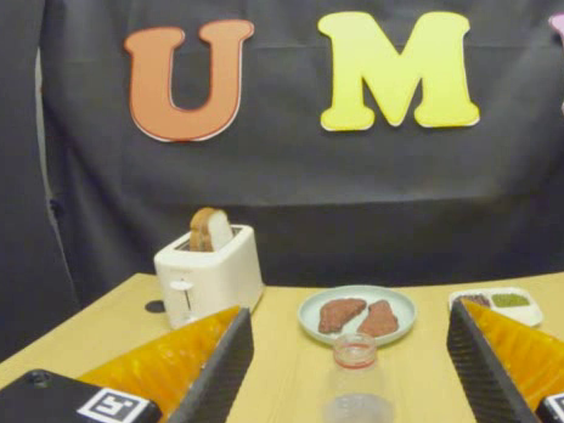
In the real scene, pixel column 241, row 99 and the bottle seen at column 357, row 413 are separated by 0.724 metres, point to point.
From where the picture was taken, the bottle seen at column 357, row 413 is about 0.261 metres away.
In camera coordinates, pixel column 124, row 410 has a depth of 0.075 metres.
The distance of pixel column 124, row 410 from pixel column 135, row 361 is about 0.033 metres.
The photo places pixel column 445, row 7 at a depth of 0.721 metres.
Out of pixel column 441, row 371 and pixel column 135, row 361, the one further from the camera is pixel column 441, row 371.
